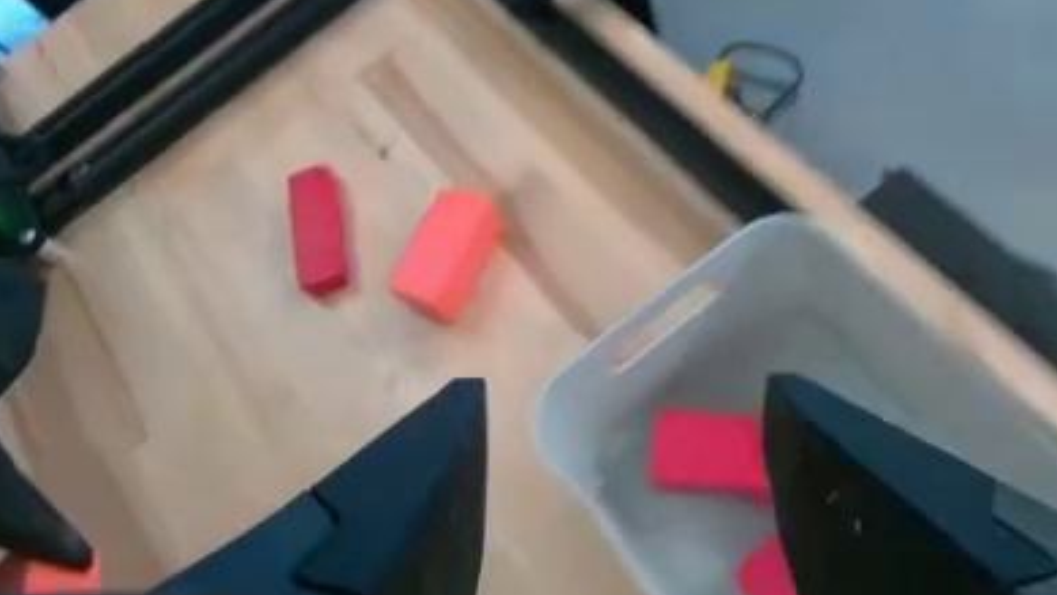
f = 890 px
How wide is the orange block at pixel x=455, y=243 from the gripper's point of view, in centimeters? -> 3.8 centimeters
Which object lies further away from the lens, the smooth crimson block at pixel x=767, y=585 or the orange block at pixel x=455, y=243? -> the orange block
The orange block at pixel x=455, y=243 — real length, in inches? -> 2.7 inches
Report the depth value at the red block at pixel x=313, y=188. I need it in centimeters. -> 49.7 centimeters
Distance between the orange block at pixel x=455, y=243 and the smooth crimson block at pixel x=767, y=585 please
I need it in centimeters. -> 21.3 centimeters
